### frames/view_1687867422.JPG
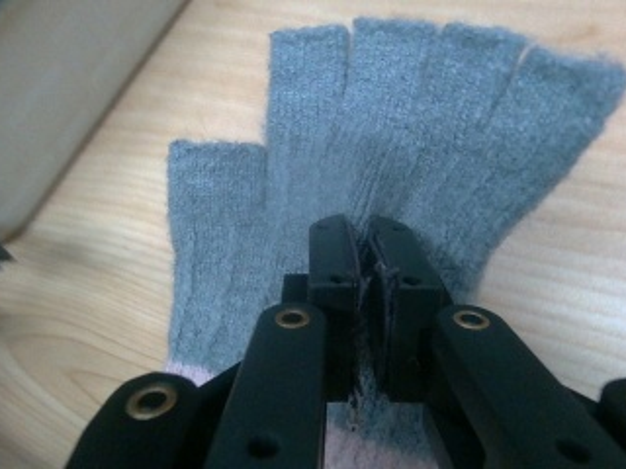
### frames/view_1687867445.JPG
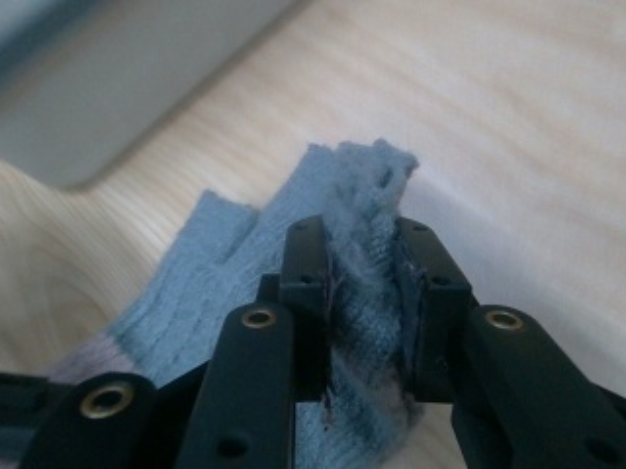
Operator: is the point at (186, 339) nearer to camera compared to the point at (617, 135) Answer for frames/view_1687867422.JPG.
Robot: Yes.
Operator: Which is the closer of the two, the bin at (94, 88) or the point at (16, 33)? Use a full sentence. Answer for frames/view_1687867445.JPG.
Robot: Between the bin at (94, 88) and the point at (16, 33), the one that comes first in depth is the point at (16, 33).
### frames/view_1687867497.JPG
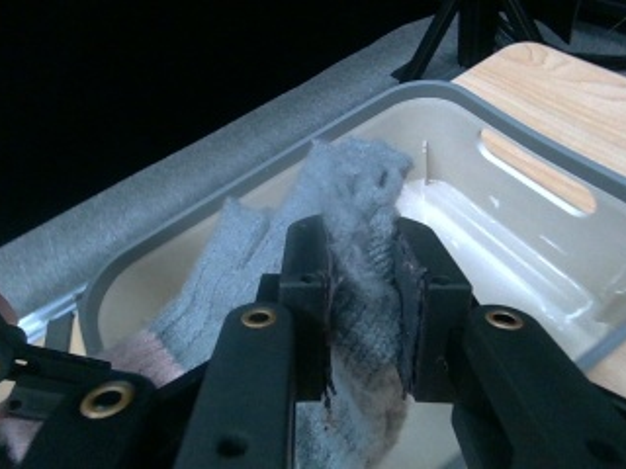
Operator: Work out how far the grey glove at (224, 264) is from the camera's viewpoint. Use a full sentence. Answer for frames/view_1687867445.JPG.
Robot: Seen from the camera, the grey glove at (224, 264) lies at a depth of 6.1 inches.
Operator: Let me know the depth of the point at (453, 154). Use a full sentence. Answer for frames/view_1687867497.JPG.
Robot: The z-distance from the camera to the point at (453, 154) is 12.0 inches.
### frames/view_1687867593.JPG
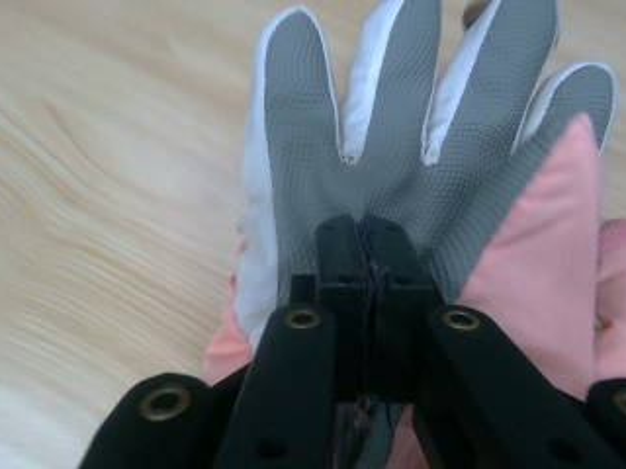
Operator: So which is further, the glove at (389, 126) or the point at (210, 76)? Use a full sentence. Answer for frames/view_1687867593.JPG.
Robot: Of the pair the glove at (389, 126) and the point at (210, 76), the one farther out is the point at (210, 76).
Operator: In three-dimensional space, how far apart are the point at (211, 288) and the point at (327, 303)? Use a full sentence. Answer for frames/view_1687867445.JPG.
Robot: The actual distance between the point at (211, 288) and the point at (327, 303) is close to 2.9 inches.
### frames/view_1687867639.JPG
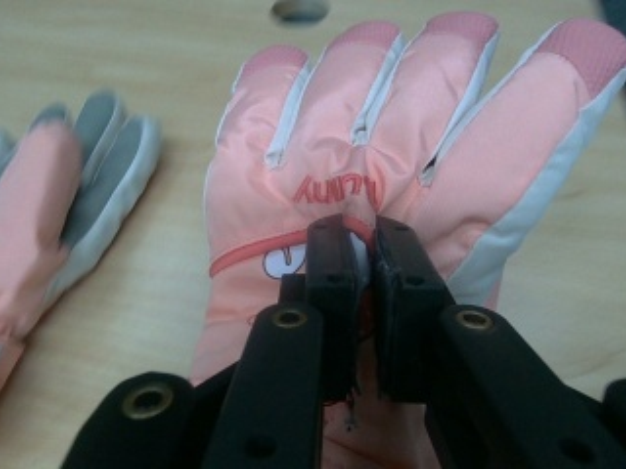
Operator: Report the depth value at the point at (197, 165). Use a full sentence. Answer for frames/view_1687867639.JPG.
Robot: Relative to the camera, the point at (197, 165) sits at a depth of 10.6 inches.
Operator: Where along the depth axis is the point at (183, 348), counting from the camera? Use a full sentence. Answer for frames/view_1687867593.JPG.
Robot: The z-distance from the camera to the point at (183, 348) is 5.9 inches.
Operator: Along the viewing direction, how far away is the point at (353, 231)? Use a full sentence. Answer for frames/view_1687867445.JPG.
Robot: Seen from the camera, the point at (353, 231) lies at a depth of 4.4 inches.
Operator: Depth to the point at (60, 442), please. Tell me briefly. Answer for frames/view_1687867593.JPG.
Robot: The point at (60, 442) is at a depth of 5.4 inches.
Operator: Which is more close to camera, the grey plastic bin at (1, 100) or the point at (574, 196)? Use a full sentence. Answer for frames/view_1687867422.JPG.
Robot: Comparing the grey plastic bin at (1, 100) and the point at (574, 196), the smaller distance from the camera belongs to the point at (574, 196).
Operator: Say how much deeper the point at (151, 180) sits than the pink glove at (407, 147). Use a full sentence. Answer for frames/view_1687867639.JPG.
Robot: How much farther the point at (151, 180) is than the pink glove at (407, 147) from the camera: 4.9 inches.
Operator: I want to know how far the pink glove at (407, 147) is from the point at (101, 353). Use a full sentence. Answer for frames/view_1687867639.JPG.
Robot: The direct distance between the pink glove at (407, 147) and the point at (101, 353) works out to 6.8 inches.
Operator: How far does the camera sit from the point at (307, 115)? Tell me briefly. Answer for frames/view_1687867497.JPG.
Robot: The depth at the point at (307, 115) is 50.1 inches.
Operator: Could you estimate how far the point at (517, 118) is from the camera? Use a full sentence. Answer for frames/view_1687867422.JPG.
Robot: The distance from the camera to the point at (517, 118) is 3.9 inches.
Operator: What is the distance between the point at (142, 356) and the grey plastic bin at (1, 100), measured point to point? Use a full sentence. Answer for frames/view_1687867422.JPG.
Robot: The 3D distance between the point at (142, 356) and the grey plastic bin at (1, 100) comes to 5.1 inches.
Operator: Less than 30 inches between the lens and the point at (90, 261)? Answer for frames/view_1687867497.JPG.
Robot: No.
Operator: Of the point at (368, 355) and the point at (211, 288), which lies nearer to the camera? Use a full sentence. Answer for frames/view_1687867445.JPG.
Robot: Comparing the point at (368, 355) and the point at (211, 288), the smaller distance from the camera belongs to the point at (368, 355).
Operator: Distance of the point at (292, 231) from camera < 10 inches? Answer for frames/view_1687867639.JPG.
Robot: Yes.
